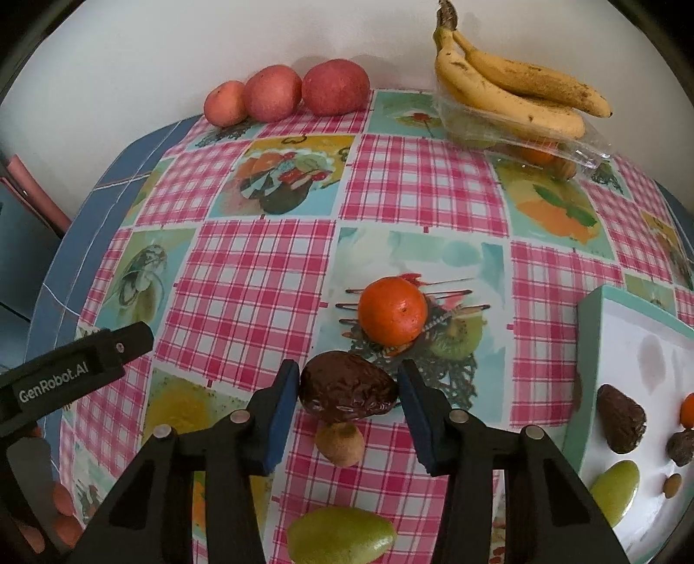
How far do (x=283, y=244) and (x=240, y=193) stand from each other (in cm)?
7.8

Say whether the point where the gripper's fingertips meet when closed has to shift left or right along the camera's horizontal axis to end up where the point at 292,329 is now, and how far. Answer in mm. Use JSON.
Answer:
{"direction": "left", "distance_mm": 33}

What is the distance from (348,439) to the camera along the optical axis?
11.3 cm

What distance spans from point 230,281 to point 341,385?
4.62 inches

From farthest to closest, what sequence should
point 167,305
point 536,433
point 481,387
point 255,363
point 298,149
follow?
point 298,149
point 167,305
point 255,363
point 481,387
point 536,433

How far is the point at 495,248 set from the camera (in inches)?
6.17

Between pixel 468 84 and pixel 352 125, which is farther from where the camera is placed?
pixel 352 125

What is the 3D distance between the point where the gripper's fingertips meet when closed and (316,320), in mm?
41

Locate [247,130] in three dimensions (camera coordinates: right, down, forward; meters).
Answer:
(-0.122, -0.208, 0.266)

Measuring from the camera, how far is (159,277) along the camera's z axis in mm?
190

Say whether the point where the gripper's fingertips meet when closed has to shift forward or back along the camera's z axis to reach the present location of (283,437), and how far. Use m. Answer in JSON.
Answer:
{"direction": "back", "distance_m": 0.050}

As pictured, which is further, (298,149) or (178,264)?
(298,149)

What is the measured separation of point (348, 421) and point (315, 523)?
0.182 ft

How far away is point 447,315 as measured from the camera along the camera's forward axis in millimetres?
148

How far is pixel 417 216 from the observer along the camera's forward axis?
17.3 centimetres

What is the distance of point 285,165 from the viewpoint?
0.21m

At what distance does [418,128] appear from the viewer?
227 mm

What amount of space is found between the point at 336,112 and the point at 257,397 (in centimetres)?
29.0

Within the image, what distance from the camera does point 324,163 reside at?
210mm

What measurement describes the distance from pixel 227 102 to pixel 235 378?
0.32 meters

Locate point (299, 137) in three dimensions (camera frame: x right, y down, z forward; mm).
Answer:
(-47, -167, 237)

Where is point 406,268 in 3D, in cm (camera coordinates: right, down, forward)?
(3.8, -1.8, 16.1)

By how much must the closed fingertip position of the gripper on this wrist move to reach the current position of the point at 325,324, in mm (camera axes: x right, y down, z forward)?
(-13, -21, 27)

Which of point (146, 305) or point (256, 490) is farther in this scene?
point (146, 305)

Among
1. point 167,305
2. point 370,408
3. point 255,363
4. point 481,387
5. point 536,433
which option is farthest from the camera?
point 167,305

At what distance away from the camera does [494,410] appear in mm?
123

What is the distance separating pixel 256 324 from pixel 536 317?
7.06 inches
